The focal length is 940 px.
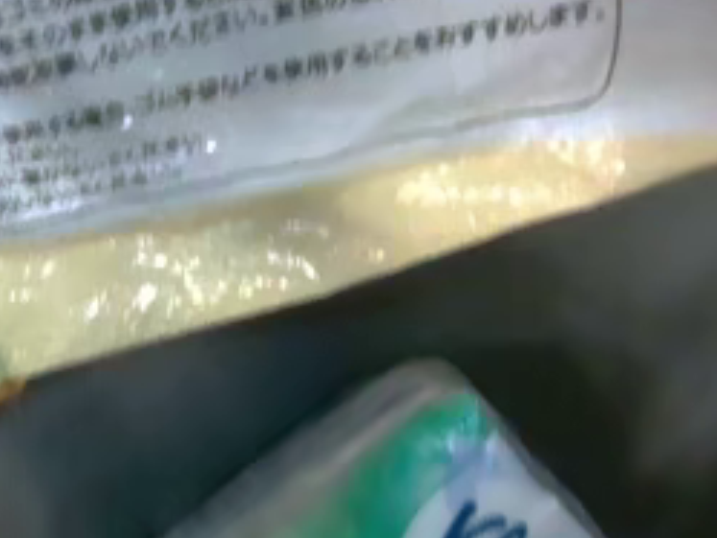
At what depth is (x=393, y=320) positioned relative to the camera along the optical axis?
12.4 centimetres

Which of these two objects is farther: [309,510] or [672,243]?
[672,243]

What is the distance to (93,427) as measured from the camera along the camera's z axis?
0.387ft

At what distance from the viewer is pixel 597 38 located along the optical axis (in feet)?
0.297

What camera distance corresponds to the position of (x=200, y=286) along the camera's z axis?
0.329 ft

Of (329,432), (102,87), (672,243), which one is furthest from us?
(672,243)

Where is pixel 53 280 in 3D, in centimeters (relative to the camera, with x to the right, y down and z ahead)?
(-3.2, 0.1, 9.6)

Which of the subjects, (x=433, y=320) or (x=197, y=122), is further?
(x=433, y=320)

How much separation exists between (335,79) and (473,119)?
0.014 metres

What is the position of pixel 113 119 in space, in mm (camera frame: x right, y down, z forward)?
(-23, -14, 88)

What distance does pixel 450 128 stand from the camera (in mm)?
93

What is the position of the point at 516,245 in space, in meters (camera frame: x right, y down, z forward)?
(0.020, -0.003, 0.126)

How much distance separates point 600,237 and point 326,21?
58 mm

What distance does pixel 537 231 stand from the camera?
0.126 m

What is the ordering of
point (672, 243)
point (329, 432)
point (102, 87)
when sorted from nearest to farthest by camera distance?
point (102, 87) < point (329, 432) < point (672, 243)

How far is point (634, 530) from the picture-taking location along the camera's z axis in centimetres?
14.1

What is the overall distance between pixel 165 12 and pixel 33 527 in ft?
0.239

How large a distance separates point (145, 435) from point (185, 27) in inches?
2.25

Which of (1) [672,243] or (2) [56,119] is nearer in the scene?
(2) [56,119]

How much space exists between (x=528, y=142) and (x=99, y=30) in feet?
0.139

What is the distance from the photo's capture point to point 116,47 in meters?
0.085

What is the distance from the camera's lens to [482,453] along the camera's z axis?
99 mm
